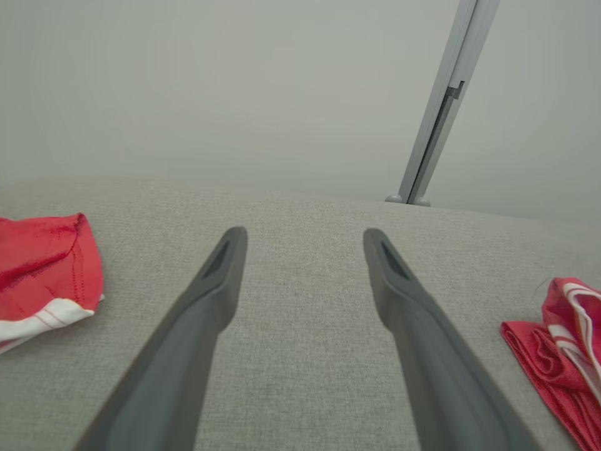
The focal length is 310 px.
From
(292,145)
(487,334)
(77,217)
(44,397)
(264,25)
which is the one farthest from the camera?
(292,145)

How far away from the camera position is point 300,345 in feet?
0.669

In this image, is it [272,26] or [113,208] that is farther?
[272,26]

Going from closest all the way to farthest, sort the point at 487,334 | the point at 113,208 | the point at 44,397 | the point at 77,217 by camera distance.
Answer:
the point at 44,397 < the point at 487,334 < the point at 77,217 < the point at 113,208

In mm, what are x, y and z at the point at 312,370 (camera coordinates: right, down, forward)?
(8, 89, 191)

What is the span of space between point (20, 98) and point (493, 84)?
37.77 inches

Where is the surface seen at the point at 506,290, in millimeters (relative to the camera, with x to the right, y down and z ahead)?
(187, 59, 269)

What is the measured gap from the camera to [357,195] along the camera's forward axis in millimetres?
727

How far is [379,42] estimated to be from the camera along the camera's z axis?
0.550 m

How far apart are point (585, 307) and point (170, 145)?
71.0 centimetres

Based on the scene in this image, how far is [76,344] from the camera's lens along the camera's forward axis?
19.1 centimetres

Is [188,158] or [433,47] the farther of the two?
[188,158]

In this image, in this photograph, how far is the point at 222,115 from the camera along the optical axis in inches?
24.93

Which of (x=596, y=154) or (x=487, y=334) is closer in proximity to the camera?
(x=487, y=334)

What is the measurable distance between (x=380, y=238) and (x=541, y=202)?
847 mm

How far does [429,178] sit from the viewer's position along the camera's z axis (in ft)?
2.302

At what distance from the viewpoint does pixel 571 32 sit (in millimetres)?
522

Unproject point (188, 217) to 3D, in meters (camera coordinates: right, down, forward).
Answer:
(-0.117, -0.009, 0.326)

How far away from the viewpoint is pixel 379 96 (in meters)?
0.604

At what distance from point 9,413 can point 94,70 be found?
0.641 metres

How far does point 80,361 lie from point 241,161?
552 mm

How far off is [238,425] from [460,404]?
14.4 cm

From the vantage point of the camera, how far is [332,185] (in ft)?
2.349
